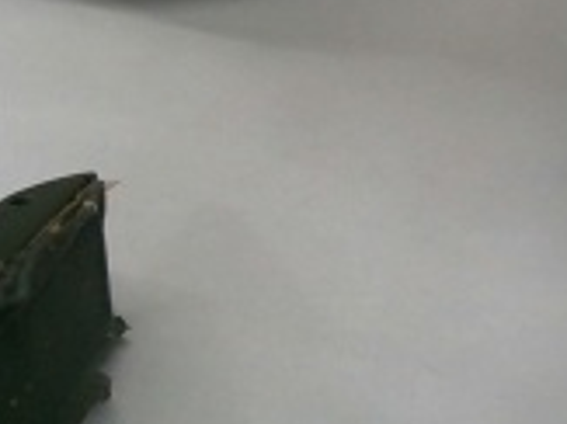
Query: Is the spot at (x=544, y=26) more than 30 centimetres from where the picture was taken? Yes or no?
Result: no
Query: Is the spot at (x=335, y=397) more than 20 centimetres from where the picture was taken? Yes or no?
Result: no
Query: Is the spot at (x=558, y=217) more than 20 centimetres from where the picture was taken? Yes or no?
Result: no
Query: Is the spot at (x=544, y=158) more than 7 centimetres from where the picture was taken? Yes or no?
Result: yes
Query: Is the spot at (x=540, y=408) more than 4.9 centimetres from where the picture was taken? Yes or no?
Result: yes
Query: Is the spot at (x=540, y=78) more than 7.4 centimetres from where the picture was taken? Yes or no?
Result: yes
